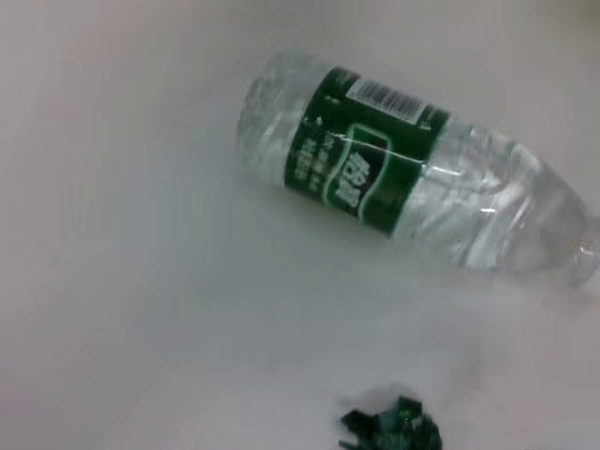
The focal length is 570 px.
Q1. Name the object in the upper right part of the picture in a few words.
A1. a clear plastic bottle

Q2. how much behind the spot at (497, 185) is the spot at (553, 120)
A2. 6.7 cm.

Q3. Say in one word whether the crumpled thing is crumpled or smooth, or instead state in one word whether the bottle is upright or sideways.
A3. sideways

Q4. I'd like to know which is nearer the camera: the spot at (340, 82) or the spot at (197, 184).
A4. The spot at (340, 82).

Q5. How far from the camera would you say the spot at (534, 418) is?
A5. 24.6 cm.

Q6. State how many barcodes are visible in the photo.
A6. one barcode

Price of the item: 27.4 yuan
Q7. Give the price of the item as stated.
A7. 27.4 yuan

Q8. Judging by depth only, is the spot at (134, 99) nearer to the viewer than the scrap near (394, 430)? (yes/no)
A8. No.

